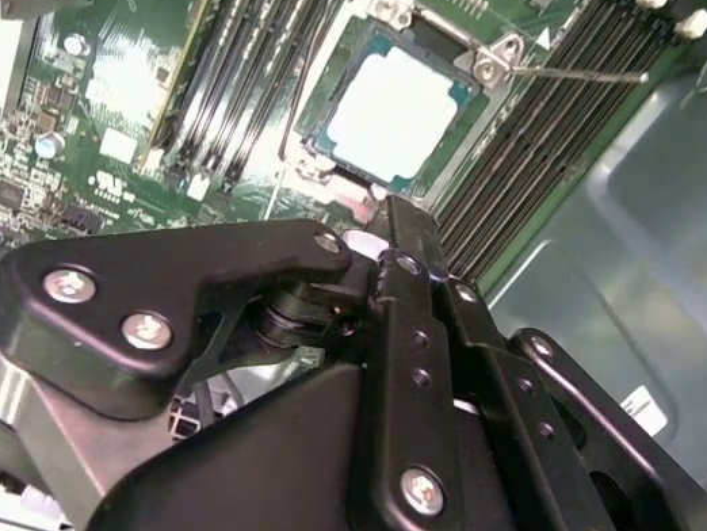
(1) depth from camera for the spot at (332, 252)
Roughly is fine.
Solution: 0.11 m
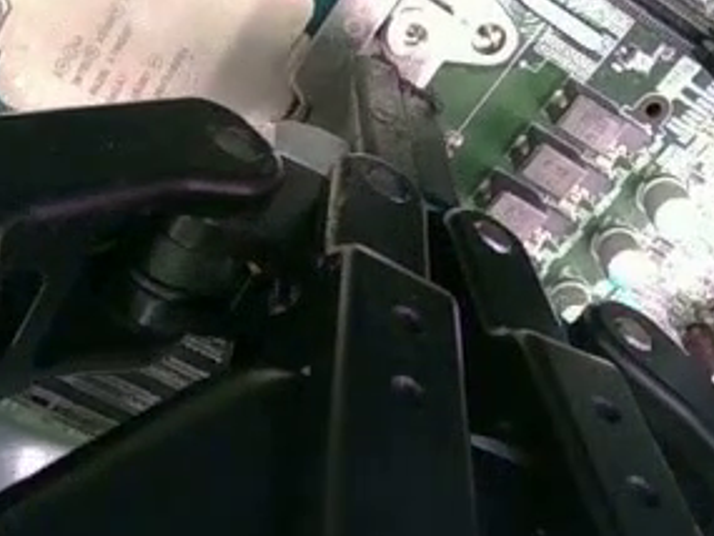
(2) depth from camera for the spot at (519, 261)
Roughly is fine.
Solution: 0.13 m
